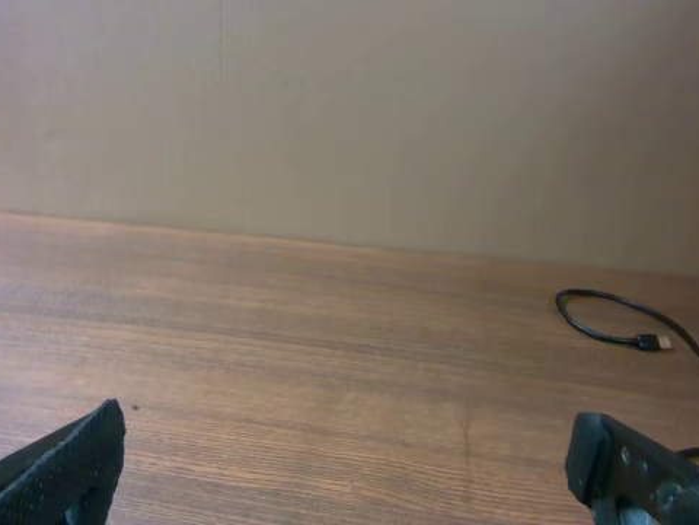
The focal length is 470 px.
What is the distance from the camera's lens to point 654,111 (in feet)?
1.75

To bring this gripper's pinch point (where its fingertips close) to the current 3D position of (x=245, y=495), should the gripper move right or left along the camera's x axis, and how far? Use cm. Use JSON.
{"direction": "left", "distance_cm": 6.5}

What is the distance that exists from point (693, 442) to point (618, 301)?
0.717 ft

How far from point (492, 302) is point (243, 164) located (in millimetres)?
353

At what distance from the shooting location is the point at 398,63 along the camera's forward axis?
0.54 metres

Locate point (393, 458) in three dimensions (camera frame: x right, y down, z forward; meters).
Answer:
(0.031, 0.134, 0.322)

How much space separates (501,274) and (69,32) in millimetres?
600

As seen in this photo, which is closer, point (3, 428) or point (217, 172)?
point (3, 428)

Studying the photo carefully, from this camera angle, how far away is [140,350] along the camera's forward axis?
0.41 metres

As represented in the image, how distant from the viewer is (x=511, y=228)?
613 millimetres

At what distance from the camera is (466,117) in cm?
55.9

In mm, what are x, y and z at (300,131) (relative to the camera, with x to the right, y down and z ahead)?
(-60, -162, 587)

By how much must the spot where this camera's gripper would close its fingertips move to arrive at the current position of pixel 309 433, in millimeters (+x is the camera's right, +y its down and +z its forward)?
(-29, 87, 242)

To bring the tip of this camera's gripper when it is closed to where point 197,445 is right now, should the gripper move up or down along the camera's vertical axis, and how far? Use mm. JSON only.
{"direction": "down", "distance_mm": 90}

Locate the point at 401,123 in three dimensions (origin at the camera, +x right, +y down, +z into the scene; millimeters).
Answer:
(63, -168, 570)

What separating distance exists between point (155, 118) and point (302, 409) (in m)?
0.43

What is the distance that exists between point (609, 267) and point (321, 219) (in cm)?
38.9

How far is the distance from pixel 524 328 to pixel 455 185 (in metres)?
0.21

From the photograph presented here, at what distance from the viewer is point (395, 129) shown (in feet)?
1.88

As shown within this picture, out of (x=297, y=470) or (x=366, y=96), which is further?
(x=366, y=96)

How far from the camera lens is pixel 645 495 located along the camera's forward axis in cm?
7.4

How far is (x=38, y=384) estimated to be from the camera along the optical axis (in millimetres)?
366

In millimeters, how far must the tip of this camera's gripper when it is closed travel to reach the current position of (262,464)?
245

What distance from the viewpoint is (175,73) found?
572 millimetres

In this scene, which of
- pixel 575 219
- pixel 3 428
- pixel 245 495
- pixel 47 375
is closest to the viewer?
pixel 245 495

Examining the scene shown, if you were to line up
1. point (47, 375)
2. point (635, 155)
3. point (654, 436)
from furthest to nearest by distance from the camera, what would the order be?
point (635, 155) > point (47, 375) > point (654, 436)
